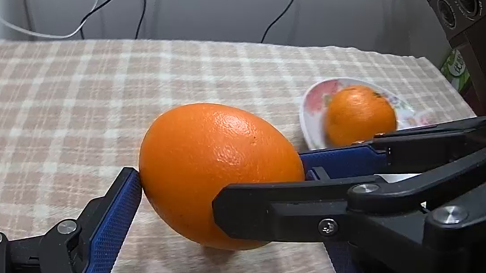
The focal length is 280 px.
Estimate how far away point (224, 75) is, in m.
0.312
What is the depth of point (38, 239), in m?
0.065
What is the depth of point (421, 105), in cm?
34.7
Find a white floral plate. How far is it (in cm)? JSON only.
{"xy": [314, 103], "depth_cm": 26.1}
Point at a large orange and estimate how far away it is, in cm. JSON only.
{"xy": [197, 149], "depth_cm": 9.8}
